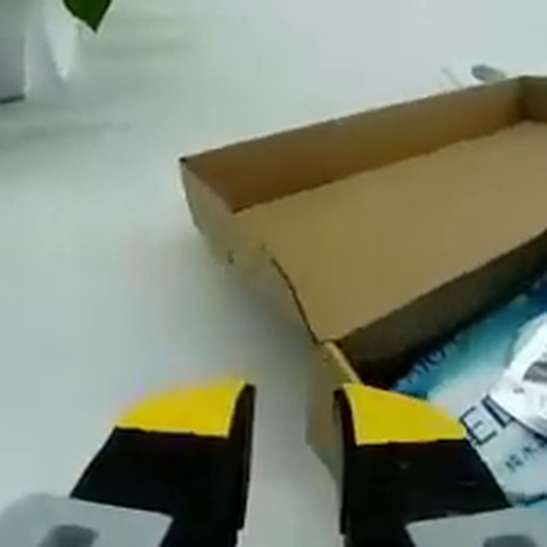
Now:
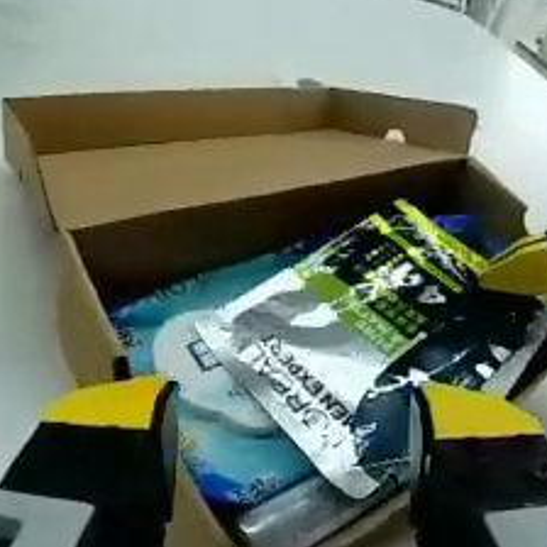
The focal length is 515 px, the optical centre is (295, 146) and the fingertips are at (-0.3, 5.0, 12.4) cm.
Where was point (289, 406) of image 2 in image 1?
out of view
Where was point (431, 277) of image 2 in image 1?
out of view
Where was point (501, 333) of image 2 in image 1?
out of view
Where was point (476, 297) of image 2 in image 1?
out of view
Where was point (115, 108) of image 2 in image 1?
[303, 145]
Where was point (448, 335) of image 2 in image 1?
out of view
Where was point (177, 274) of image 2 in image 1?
[432, 341]
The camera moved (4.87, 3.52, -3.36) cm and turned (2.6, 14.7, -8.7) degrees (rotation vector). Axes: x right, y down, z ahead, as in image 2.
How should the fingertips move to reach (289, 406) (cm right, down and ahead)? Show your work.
Match in image 1: out of view, so can't triangulate
Depth by eye ≈ 20.9 cm
Right of the camera ≈ -0.3 cm
Down from the camera ≈ 11.6 cm
From the fingertips = (right, down, depth) − fingertips = (-0.3, 11.6, 20.9) − (-0.3, 5.0, 12.4) = (0.0, 6.6, 8.5) cm
Would the fingertips close on that exact spot? no
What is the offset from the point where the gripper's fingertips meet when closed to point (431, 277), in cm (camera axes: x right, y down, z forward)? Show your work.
Match in image 1: out of view, so can't triangulate
Depth by eye ≈ 27.8 cm
Right of the camera ≈ 7.7 cm
Down from the camera ≈ 7.4 cm
From the fingertips = (right, down, depth) − fingertips = (7.7, 7.4, 27.8) − (-0.3, 5.0, 12.4) = (8.0, 2.4, 15.4) cm
Would the fingertips close on that exact spot? no
